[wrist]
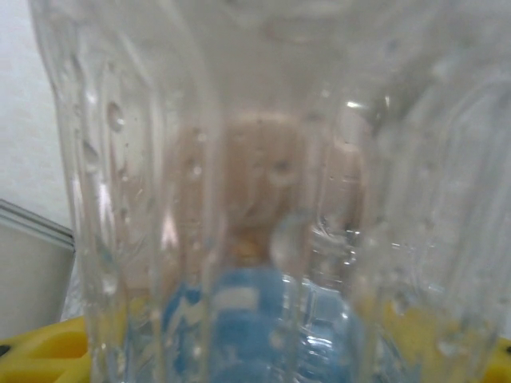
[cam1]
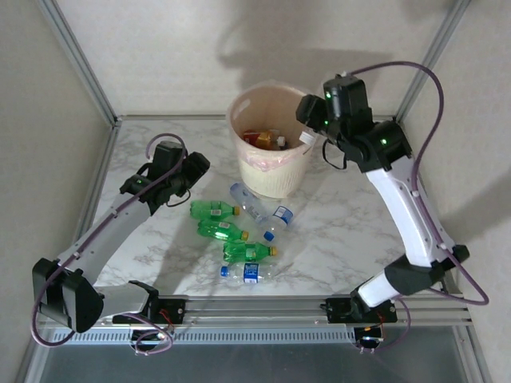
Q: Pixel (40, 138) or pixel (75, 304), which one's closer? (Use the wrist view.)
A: Pixel (40, 138).
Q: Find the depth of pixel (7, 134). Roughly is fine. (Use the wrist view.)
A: ~22 inches.
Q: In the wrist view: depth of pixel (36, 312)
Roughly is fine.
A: ~30 inches.
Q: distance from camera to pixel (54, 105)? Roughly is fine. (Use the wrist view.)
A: ~20 inches.
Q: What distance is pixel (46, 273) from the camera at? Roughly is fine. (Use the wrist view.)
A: ~32 inches.
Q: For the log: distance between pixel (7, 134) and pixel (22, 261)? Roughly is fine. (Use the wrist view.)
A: ~15 inches.
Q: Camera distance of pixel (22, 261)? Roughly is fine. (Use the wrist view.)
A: ~30 inches.
